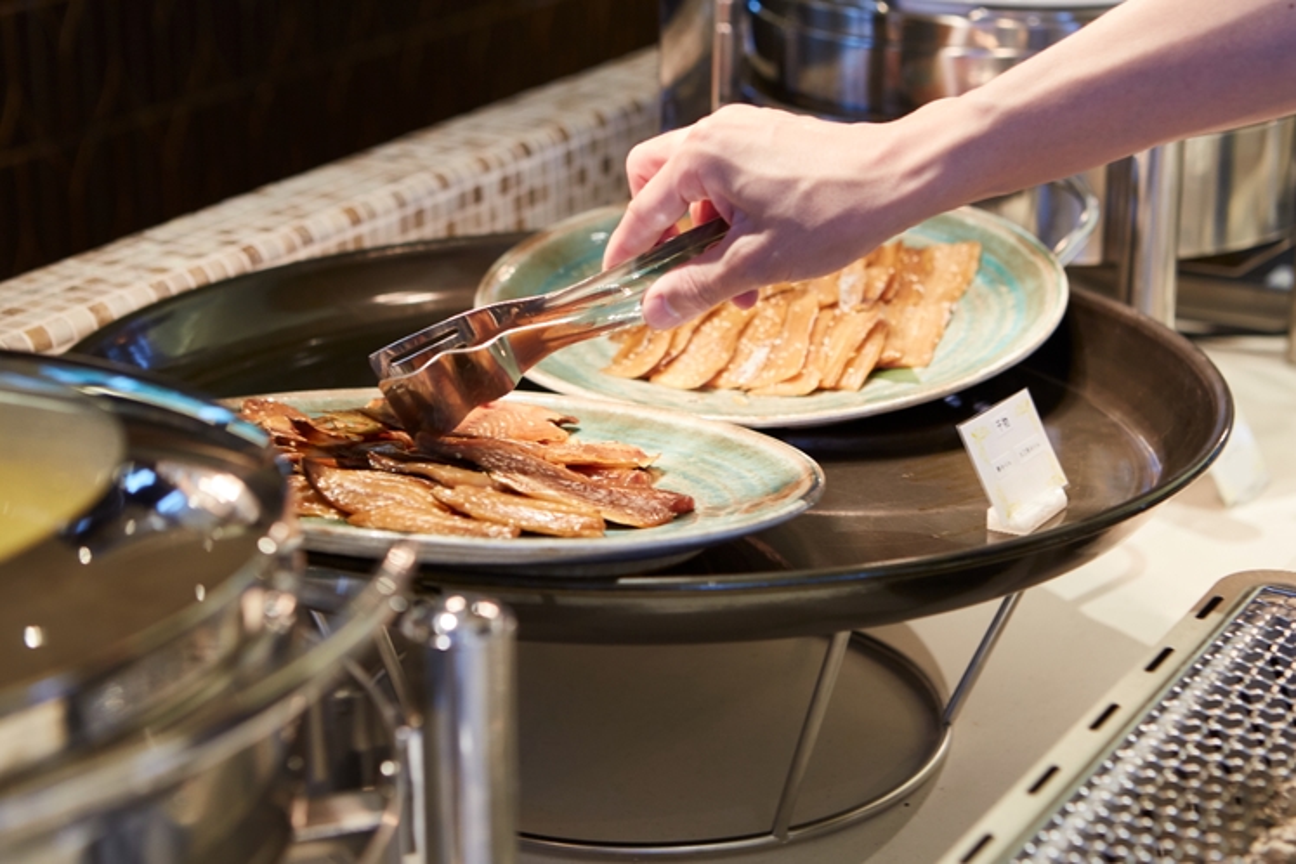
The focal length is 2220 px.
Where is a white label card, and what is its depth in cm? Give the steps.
Location: (1015, 465)
Opposite edges: (998, 405), (1033, 530)
Size in pixels = √((1033 − 998)² + (530 − 405)²) = 130 px
Physical size ≈ 6.1 cm
Depth = focal length × physical size / size in pixels = 2220 × 6.1 / 130 = 104.2 cm
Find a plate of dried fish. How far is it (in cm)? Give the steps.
Location: (812, 323)
Opposite edges: (479, 302), (1062, 313)
Size in pixels = √((1062 − 479)² + (313 − 302)²) = 583 px
Physical size ≈ 32.3 cm
Depth = focal length × physical size / size in pixels = 2220 × 32.3 / 583 = 123.0 cm
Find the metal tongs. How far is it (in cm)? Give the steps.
Location: (516, 337)
Opposite edges: (387, 399), (727, 229)
Size in pixels = √((727 − 387)² + (399 − 229)²) = 380 px
Physical size ≈ 18.0 cm
Depth = focal length × physical size / size in pixels = 2220 × 18.0 / 380 = 105.2 cm
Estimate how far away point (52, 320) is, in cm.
130.8
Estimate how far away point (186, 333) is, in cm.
121.6
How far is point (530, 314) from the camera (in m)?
1.056
